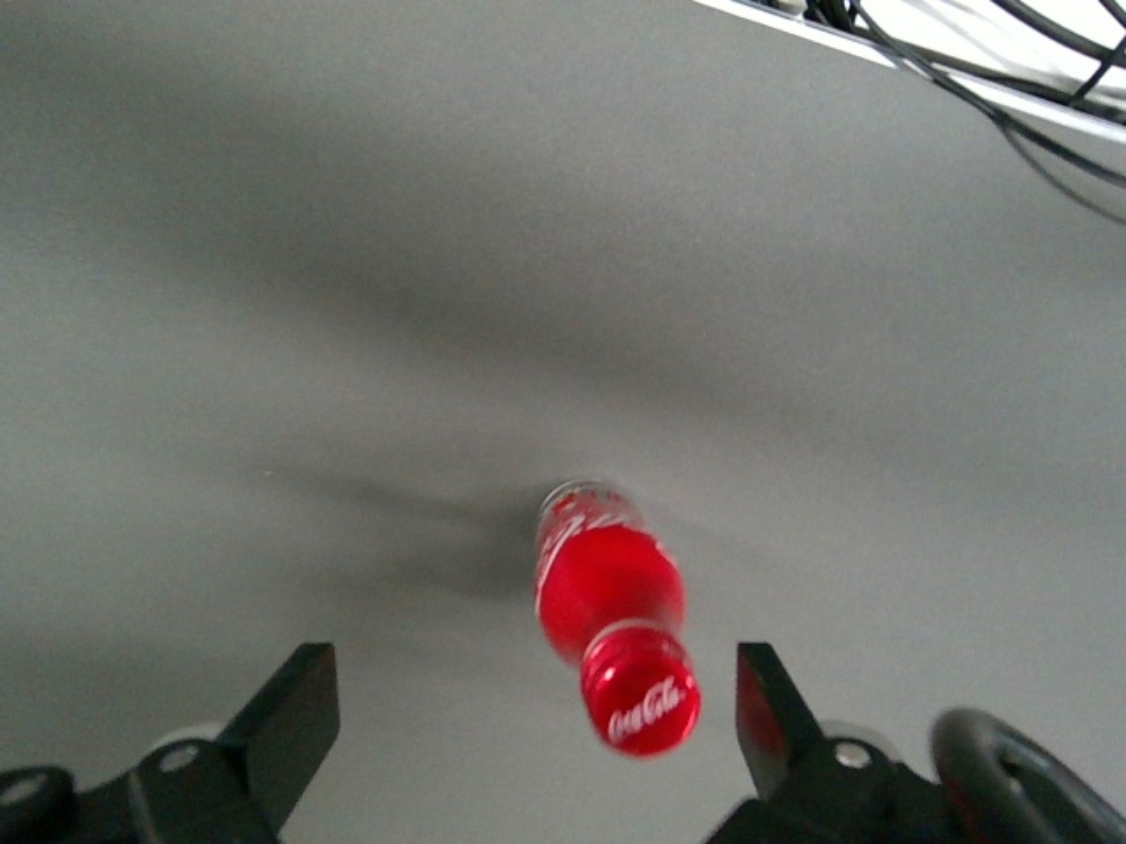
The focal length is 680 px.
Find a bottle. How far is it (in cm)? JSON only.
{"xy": [607, 581], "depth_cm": 20.0}
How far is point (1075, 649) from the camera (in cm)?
36.8
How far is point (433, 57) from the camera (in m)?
0.316
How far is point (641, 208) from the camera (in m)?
0.328
